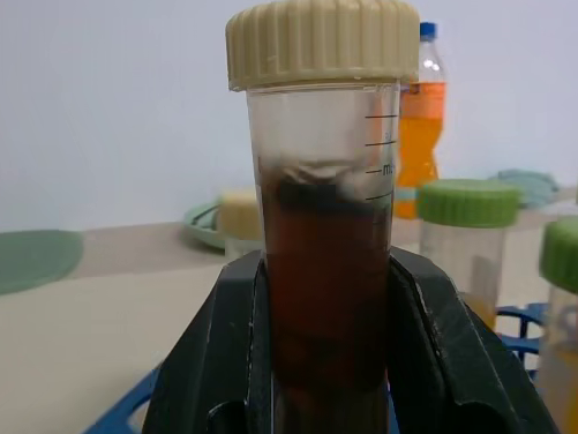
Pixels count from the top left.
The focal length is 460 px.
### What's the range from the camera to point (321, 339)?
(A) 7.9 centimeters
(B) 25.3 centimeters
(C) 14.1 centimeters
A

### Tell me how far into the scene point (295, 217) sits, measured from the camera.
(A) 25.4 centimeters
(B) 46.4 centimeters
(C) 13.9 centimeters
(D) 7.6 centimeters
D

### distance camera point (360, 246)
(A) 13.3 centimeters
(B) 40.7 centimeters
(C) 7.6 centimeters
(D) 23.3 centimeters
C

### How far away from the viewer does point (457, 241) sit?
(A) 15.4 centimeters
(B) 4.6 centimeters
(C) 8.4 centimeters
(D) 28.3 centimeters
A

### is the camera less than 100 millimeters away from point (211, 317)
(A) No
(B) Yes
B

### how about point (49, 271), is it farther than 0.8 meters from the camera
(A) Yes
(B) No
B

